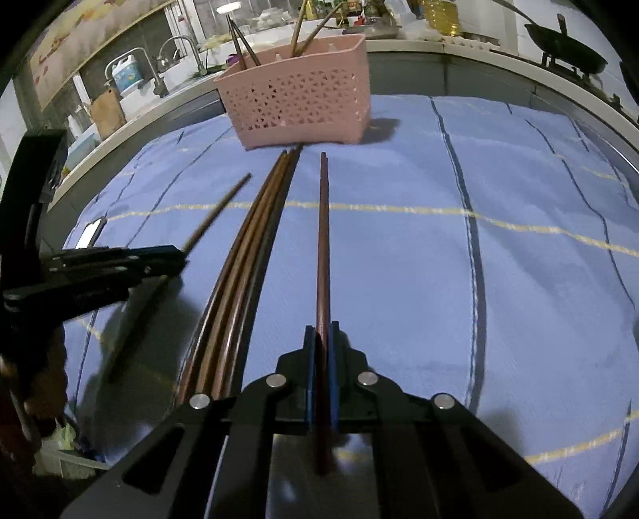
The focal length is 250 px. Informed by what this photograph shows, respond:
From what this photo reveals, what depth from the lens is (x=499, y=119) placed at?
24.4 cm

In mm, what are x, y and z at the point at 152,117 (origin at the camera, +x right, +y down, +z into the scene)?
(-513, -468, 496)

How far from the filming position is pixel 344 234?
0.534 ft

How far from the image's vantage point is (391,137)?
0.229 meters

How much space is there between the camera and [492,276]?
0.397 feet

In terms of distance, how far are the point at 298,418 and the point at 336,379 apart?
21 millimetres

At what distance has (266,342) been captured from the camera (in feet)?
0.432

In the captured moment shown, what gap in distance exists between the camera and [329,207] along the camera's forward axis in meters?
0.181

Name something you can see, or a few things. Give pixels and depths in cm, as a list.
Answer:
- darker chopstick [324, 239]: 16.3 cm
- pink basket [299, 104]: 20.6 cm
- blue cloth [479, 279]: 12.3 cm

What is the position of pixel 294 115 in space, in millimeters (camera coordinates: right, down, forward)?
(-30, -165, 218)

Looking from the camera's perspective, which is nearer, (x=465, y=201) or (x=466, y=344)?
(x=466, y=344)

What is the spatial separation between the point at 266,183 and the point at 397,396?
0.200 m

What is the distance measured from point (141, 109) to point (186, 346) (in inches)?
52.73

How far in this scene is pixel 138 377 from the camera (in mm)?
132

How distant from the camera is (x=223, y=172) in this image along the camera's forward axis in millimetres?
249

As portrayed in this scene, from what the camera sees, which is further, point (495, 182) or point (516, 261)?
point (495, 182)

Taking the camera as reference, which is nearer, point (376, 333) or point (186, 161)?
point (376, 333)

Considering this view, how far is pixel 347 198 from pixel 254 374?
14.0 cm
